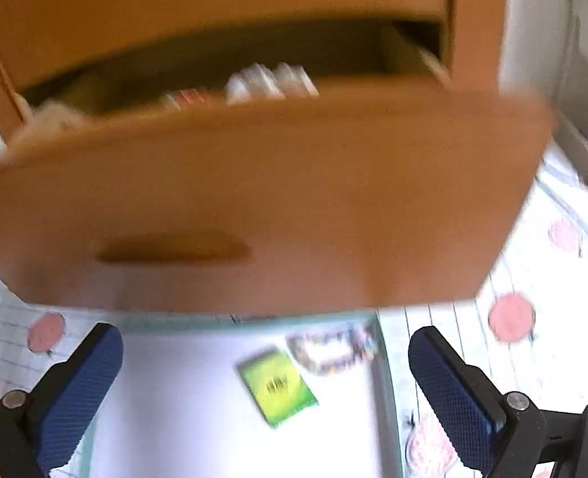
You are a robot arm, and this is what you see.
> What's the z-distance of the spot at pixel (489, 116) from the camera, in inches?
About 4.3 inches
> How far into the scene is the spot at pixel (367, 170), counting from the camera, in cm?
About 13.3 centimeters
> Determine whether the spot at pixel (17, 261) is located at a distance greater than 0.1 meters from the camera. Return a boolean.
True
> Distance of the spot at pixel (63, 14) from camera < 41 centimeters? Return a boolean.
True
